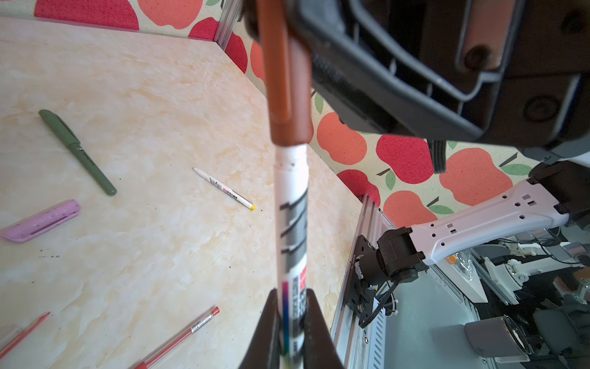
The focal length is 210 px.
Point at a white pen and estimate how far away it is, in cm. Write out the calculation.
Position in the image: (199, 172)
Endpoints: (193, 167), (255, 209)
Span in pixels = √((255 − 193)² + (209 − 167)²) = 75 px
Actual span ≈ 13.3 cm
Depth = focal length × actual span / span in pixels = 210 × 13.3 / 75 = 37.2 cm
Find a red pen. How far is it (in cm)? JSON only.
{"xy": [191, 328], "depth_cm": 24.5}
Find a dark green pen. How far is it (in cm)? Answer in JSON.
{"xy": [54, 122], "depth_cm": 27.2}
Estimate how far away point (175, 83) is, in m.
0.467
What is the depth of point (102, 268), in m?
0.234
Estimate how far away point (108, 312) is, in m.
0.218
